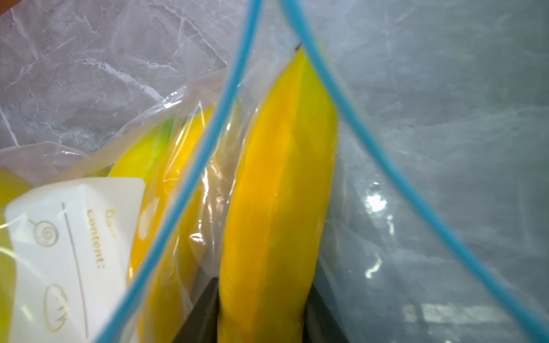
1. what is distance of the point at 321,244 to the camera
I'd estimate 0.104 metres.
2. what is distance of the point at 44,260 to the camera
I'd estimate 0.091 metres.
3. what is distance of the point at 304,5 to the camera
I'd estimate 0.128 metres.
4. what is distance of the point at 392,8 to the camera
I'd estimate 0.114 metres.
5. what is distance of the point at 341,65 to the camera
I'd estimate 0.116 metres.
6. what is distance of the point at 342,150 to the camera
I'd estimate 0.109 metres.
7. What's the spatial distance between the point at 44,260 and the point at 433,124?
Close to 0.193 metres.
